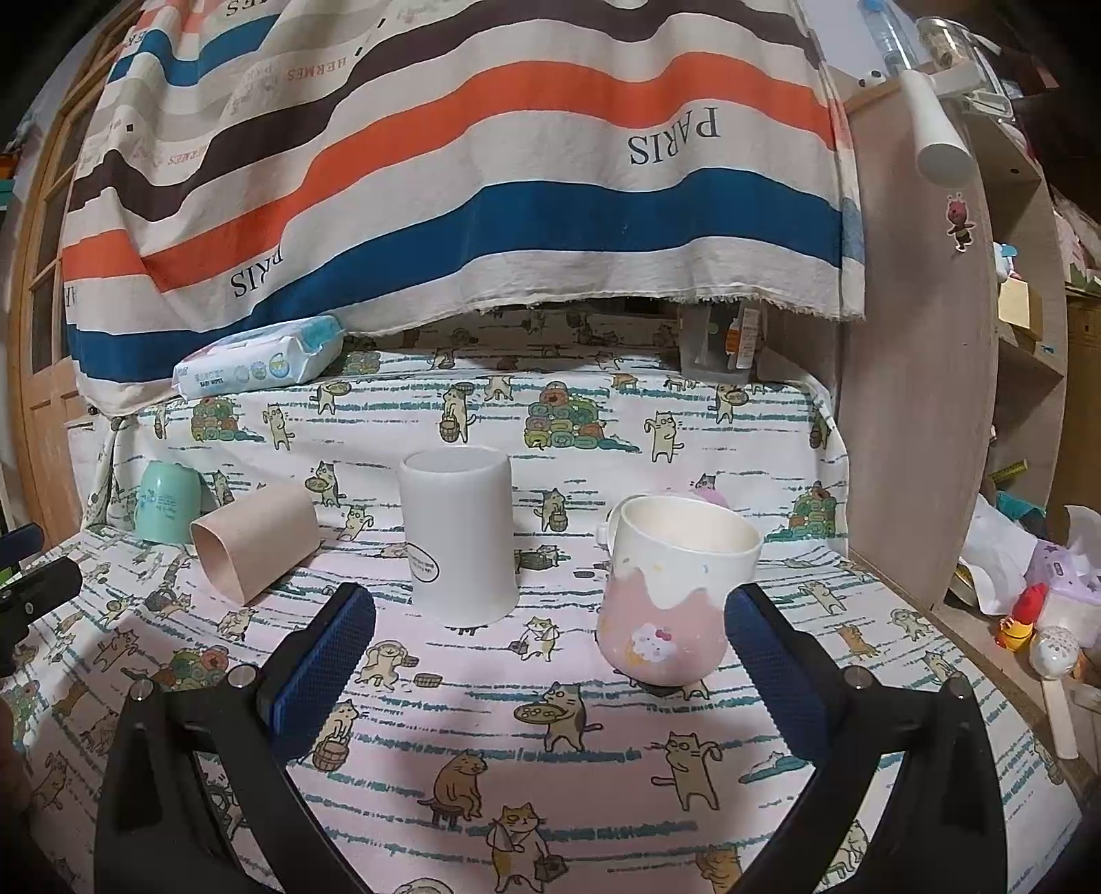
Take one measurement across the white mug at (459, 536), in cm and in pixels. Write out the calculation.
True span ≈ 7.3 cm
Opposite edges: (405, 540), (513, 533)
Span in pixels = √((513 - 405)² + (540 - 533)²) = 108 px
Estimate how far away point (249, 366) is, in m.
0.353
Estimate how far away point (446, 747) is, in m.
0.172
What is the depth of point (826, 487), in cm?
40.5
